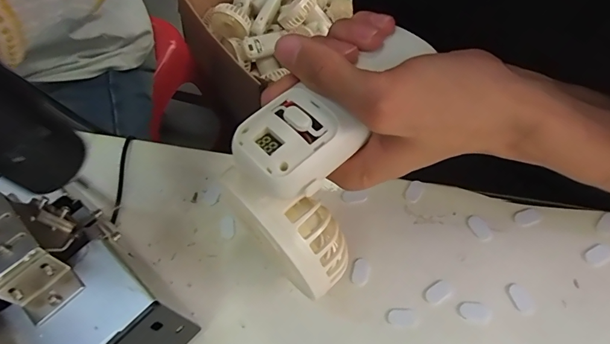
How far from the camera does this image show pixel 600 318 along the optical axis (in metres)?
0.240

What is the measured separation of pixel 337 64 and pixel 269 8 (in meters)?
0.758

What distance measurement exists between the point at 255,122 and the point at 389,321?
0.150 m

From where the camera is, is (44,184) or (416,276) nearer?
(44,184)

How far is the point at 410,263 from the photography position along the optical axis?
265 millimetres

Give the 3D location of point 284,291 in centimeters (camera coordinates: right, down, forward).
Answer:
(-1.4, 7.8, 26.2)

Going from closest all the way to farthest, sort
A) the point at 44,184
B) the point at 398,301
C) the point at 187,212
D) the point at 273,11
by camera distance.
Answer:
the point at 44,184
the point at 398,301
the point at 187,212
the point at 273,11

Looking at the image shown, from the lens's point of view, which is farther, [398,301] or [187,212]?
[187,212]

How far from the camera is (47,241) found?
210mm

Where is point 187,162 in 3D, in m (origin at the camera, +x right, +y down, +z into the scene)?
(-0.092, -0.008, 0.317)

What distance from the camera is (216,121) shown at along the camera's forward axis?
1011 millimetres

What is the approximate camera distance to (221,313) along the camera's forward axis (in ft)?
0.848

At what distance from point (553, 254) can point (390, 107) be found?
180mm

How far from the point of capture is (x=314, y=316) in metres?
0.253

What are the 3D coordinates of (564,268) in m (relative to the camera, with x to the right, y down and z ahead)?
(0.165, 0.061, 0.256)

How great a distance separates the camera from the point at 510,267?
25.8cm

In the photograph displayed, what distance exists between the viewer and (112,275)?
193 millimetres

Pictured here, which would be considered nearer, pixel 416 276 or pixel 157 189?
pixel 416 276

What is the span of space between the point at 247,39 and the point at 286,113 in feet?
2.250

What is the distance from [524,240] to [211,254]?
8.28 inches

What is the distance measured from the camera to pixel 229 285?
0.872 ft

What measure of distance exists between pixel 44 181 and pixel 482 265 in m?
0.247

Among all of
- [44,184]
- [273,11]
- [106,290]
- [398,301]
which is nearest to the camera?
[44,184]
